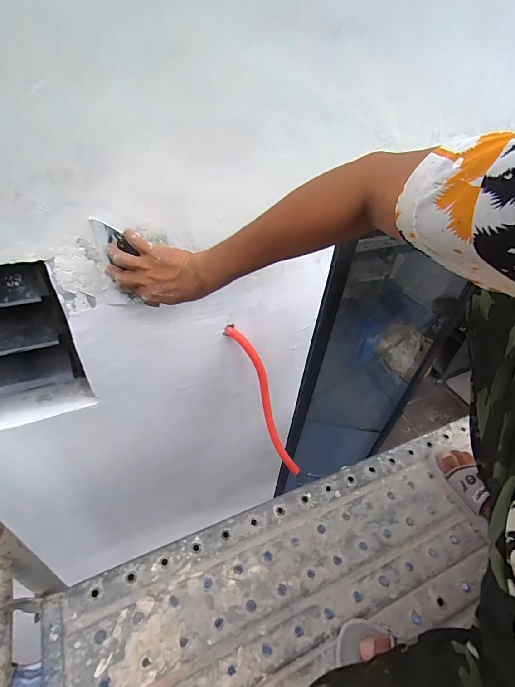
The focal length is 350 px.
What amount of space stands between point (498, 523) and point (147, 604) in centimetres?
47.9

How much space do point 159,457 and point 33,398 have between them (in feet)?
1.601

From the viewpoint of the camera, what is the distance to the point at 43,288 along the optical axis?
62.1 cm

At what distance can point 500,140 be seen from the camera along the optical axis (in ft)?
0.848

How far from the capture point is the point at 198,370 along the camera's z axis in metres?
0.838

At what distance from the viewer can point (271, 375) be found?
3.081ft

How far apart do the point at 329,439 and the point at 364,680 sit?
2420 millimetres

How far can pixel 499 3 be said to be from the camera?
2.443ft

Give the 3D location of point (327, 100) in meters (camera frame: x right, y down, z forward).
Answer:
(0.104, -0.364, 0.524)

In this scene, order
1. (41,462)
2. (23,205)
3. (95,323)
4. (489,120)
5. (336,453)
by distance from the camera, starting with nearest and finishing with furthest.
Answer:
(23,205) < (95,323) < (41,462) < (489,120) < (336,453)

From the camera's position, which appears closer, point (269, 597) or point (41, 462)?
point (269, 597)

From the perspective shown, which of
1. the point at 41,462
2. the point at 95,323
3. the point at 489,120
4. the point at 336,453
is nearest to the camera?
the point at 95,323

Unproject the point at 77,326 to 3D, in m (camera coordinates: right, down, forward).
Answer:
(-0.314, -0.031, 0.605)

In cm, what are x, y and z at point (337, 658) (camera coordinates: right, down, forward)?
(11.0, 43.4, 48.0)

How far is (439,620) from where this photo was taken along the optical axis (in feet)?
1.719

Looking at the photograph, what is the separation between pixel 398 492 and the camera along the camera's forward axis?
0.664 metres

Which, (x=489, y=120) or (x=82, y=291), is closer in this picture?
(x=82, y=291)

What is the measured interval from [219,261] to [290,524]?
460 millimetres

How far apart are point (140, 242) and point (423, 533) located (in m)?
0.665

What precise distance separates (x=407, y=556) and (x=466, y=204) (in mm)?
568

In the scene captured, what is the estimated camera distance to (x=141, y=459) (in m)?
1.096

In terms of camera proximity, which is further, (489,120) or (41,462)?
(489,120)

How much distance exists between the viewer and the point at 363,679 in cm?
19.2
